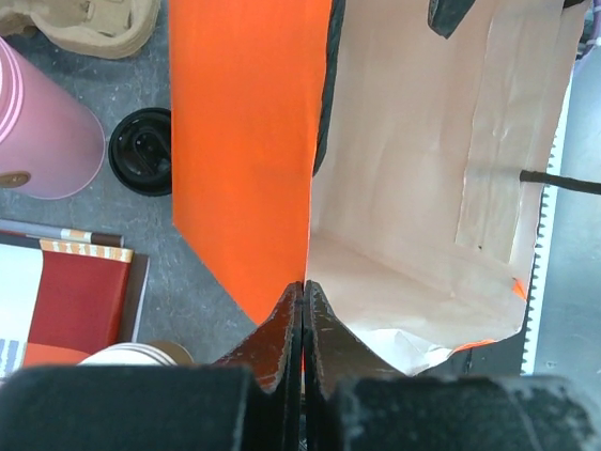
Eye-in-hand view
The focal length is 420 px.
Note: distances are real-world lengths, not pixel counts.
So how far is the spot at pixel <526, 212> from the spot at pixel <181, 361>? Tell me briefly.
Around 29.1 cm.
Estimate depth: the spot at pixel <502, 143>. Answer in a sentence.
The depth is 20.3 cm.
Please report how much more distance separates the camera from the spot at pixel <526, 212> than from the spot at pixel <15, 402>. Tell me briefly.
Roughly 16.0 cm farther from the camera.
Looking at this photo, is the spot at pixel <520, 167> farther from the camera than the spot at pixel <71, 340>? (Y/N)
N
What is the true 3D distance from the spot at pixel <502, 143> to the spot at pixel <71, 340>? Tell me briefly.
Close to 40.5 cm.
